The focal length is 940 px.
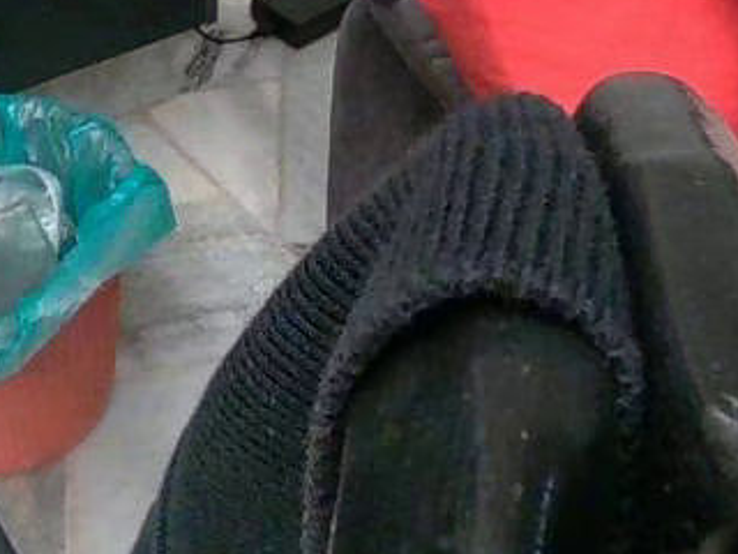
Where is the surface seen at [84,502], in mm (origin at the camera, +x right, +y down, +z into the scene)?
(-243, 190, 859)

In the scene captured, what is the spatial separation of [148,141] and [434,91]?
0.642 metres

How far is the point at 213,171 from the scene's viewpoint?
1120 mm

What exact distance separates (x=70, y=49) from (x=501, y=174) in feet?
2.852

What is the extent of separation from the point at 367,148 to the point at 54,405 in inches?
13.20

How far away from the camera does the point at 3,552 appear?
24.24 inches

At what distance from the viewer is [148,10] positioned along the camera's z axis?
896 mm

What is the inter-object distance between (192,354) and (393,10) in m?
0.500

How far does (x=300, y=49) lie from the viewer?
4.197ft

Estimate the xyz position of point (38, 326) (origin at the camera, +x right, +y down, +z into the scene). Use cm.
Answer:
(-21.8, 3.1, 65.3)

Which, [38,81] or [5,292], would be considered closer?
[5,292]

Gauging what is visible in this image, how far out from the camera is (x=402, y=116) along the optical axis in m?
0.638

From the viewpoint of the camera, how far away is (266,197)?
3.620ft

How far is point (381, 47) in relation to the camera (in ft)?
2.029

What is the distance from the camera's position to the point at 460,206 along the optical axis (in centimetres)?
6.5

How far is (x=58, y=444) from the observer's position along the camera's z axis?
0.854 metres

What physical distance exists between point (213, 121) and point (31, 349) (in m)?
0.575

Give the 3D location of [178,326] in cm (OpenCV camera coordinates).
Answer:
(-18.9, 4.7, 97.8)

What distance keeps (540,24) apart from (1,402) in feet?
1.732
